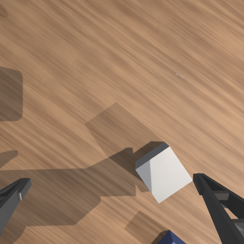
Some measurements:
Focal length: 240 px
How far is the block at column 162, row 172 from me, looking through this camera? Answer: ~20.1 centimetres
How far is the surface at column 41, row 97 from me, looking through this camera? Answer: ~23.8 centimetres
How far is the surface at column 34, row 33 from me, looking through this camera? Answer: ~23.7 centimetres
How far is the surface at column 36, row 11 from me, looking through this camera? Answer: ~23.6 centimetres
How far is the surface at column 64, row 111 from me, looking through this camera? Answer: ~23.8 centimetres
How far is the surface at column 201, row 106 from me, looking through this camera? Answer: ~23.1 centimetres
